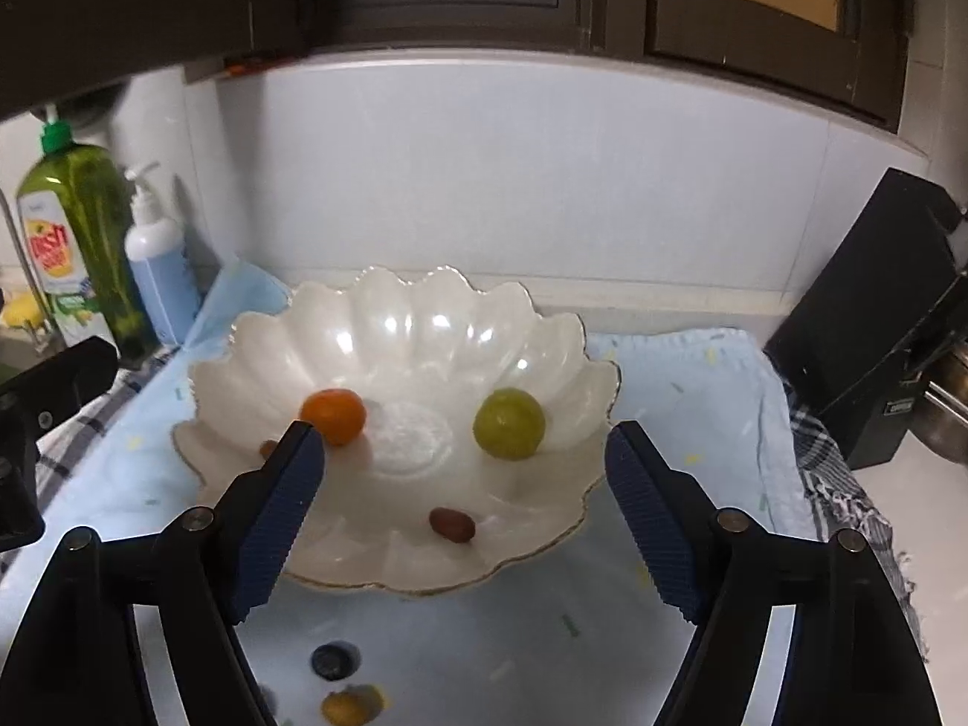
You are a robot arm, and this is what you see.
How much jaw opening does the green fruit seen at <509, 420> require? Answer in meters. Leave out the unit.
0.045

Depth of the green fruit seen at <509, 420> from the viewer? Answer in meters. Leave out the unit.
0.282

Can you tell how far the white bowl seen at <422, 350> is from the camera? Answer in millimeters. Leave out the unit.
385

